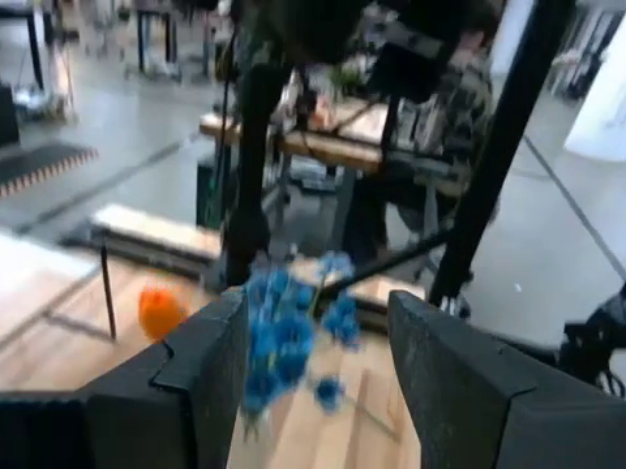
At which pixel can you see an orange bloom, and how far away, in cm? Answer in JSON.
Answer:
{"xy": [159, 310], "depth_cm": 29.3}

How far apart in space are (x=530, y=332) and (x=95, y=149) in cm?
340.1

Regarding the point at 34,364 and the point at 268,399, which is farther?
the point at 34,364

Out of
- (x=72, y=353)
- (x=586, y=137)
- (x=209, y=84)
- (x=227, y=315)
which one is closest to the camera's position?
(x=227, y=315)

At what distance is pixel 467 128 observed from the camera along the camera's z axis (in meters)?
1.617

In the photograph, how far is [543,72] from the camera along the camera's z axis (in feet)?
1.667

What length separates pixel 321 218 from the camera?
276.6 centimetres

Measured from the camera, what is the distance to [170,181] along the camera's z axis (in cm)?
315.5

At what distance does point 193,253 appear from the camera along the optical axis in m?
0.864

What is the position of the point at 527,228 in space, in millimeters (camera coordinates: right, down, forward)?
(1687, -45, 3431)

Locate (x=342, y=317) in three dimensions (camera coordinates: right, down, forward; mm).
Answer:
(22, 65, 331)

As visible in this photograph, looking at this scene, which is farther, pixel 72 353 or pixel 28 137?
pixel 28 137

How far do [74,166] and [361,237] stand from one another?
94.82 inches

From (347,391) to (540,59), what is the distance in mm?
504

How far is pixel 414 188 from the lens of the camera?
185.7cm

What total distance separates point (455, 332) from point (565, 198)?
4.762 metres

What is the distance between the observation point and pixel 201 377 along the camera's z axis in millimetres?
62

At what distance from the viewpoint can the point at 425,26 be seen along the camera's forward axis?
245mm
